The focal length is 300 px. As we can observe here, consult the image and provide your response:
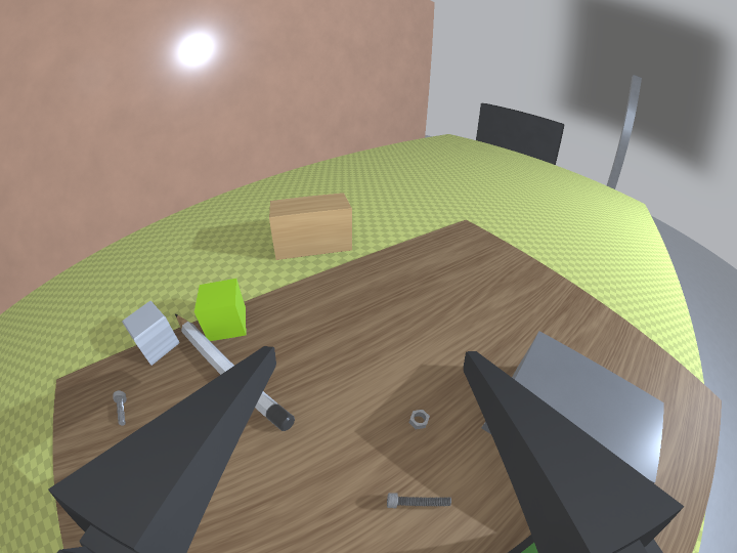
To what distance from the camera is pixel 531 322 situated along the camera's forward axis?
0.212 metres

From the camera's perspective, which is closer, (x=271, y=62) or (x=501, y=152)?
(x=271, y=62)

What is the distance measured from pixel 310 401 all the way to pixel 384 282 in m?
0.121

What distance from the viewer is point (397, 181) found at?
1.495 ft

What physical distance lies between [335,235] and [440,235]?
0.385 feet

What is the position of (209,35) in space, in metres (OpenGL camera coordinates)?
(-0.264, 0.400, -0.330)

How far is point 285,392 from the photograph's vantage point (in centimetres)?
16.2

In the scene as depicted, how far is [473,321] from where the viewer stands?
21.4cm

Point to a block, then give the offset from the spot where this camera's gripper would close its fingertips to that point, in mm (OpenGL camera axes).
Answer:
(221, 309), offset (-96, 14, -55)

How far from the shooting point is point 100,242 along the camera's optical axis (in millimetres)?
348

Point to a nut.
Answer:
[423, 416]

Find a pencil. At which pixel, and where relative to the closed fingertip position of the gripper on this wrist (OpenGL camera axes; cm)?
[223,365], offset (-8.9, -1.9, -4.1)

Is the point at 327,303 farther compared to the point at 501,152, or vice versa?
the point at 501,152

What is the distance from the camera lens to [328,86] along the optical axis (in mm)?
571

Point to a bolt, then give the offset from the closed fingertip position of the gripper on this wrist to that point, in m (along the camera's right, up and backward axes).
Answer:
[416,501], offset (0.021, -0.069, 0.012)

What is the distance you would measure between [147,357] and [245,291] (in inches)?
3.93

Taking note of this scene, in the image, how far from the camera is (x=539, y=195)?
46.4 centimetres

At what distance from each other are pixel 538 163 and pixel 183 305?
2.761 feet

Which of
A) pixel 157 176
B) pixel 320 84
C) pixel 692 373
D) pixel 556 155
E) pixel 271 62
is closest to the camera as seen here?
pixel 692 373

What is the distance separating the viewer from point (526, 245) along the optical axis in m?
0.314

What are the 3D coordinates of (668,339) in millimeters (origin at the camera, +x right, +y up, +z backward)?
(307, -64, -189)
